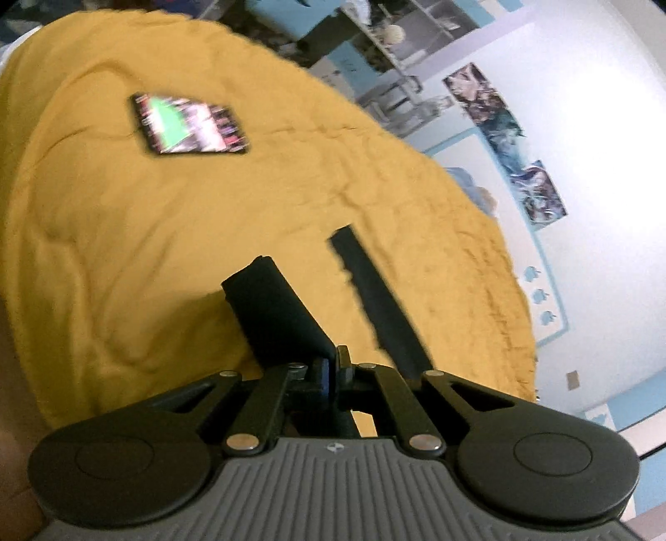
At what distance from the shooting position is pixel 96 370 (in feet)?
0.46

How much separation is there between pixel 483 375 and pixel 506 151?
5.047 ft

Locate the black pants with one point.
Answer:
[279,308]

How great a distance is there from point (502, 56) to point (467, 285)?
1.72 meters

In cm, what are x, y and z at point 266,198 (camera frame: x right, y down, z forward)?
(-7.0, -8.2, 32.1)

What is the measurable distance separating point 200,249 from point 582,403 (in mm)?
2610

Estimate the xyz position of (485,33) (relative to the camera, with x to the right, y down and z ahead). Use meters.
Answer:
(1.005, -1.574, 1.359)

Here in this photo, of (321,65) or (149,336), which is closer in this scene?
(149,336)

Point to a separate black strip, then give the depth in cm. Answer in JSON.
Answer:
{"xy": [377, 304], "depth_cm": 42.8}

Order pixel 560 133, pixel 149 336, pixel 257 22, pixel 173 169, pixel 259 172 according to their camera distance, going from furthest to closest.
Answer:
pixel 560 133
pixel 257 22
pixel 259 172
pixel 173 169
pixel 149 336

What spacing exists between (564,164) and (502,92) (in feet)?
2.02

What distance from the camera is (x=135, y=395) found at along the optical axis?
0.15 m

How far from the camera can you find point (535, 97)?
4.737ft

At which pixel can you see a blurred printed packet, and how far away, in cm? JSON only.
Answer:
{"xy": [190, 125], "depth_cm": 25.9}

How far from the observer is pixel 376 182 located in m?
0.63

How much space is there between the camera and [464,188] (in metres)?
1.38

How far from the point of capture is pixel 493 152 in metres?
1.67

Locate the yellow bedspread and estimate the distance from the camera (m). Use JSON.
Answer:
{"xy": [125, 250], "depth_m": 0.162}

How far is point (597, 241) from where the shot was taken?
143.3 centimetres

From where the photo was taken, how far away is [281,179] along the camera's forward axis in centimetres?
37.4

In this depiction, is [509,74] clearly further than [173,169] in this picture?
Yes
